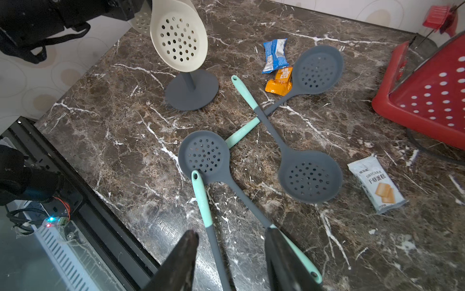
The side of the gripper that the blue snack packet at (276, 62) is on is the right.
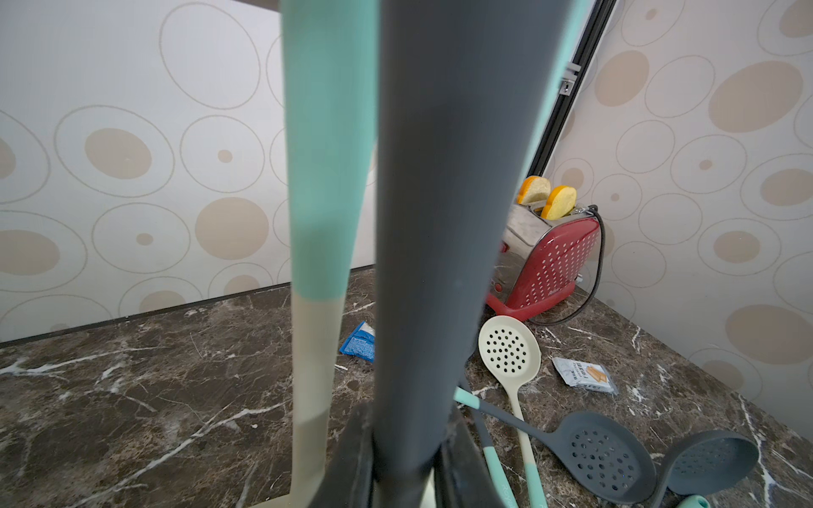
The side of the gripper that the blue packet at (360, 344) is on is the left.
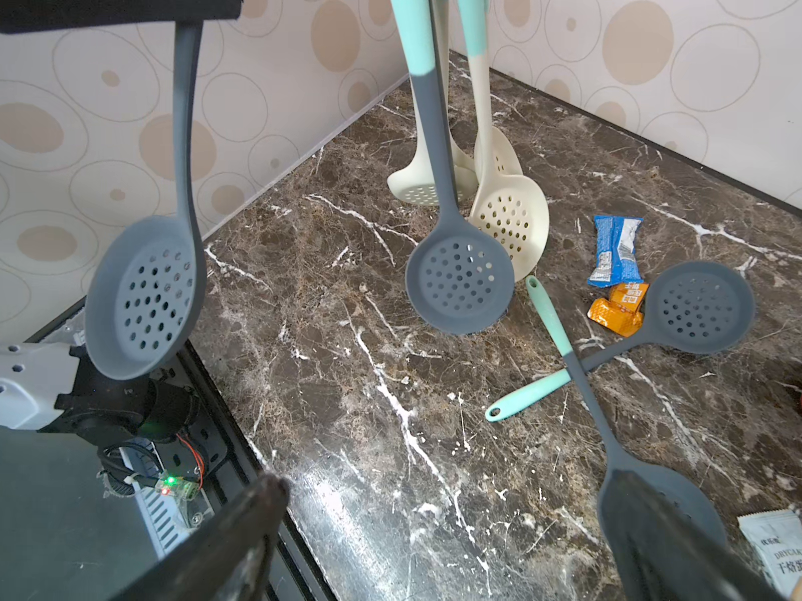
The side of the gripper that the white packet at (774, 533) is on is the right.
